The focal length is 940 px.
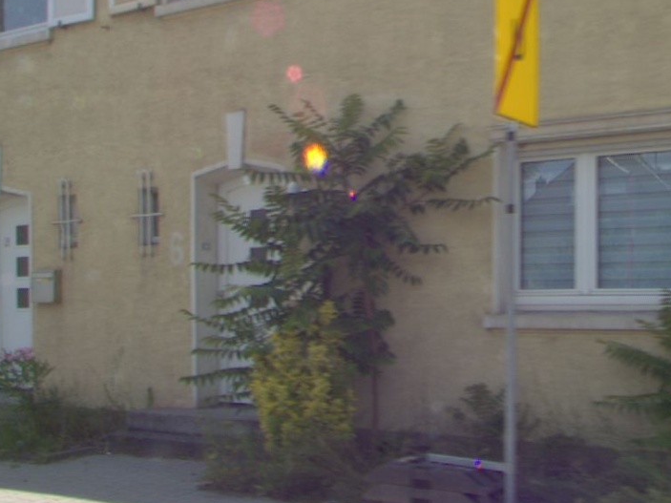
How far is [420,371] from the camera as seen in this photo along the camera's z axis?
7752mm

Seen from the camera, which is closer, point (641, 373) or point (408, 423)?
point (641, 373)

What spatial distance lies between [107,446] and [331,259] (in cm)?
285

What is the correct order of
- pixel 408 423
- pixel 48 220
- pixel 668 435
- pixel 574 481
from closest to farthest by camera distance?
1. pixel 668 435
2. pixel 574 481
3. pixel 408 423
4. pixel 48 220

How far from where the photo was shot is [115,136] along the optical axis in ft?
32.5

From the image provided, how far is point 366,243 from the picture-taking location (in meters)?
7.60

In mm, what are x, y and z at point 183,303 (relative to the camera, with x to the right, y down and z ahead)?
(-1469, 500, 9284)

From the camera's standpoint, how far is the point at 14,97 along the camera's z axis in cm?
1077

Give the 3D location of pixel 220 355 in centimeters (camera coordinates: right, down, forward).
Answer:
(-113, 100, 933)

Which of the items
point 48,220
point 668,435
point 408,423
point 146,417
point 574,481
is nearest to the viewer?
point 668,435

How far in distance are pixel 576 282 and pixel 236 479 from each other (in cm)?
300

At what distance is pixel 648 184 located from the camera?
7.02 meters

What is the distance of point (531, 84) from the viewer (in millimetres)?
5398

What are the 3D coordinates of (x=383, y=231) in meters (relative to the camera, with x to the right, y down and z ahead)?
(0.38, -0.15, 7.35)

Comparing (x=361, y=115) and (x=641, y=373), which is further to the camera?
(x=361, y=115)

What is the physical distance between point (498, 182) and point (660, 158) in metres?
1.25

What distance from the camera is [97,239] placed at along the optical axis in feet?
32.9

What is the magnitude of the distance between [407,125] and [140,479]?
3482 mm

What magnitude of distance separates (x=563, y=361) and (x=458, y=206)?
1428 millimetres

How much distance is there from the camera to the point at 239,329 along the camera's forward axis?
311 inches

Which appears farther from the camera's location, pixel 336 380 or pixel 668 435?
pixel 336 380

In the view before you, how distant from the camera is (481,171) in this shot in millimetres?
7527

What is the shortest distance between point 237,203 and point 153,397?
2.03 m
